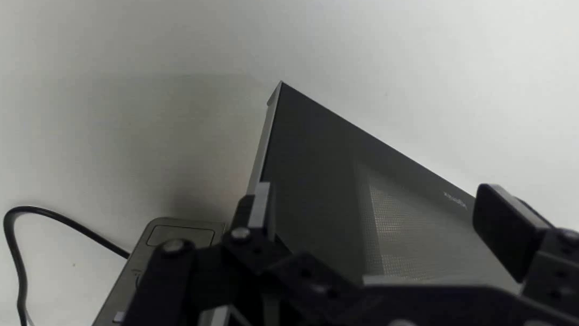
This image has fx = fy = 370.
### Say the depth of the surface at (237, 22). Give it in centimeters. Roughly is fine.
approximately 28 cm

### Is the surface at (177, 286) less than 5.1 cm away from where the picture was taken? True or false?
false

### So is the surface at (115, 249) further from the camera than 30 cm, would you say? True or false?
true

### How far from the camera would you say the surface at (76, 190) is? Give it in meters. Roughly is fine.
approximately 0.39 m

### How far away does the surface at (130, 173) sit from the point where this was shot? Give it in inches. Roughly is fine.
approximately 15 in

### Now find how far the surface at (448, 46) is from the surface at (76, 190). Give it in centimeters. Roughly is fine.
approximately 38 cm

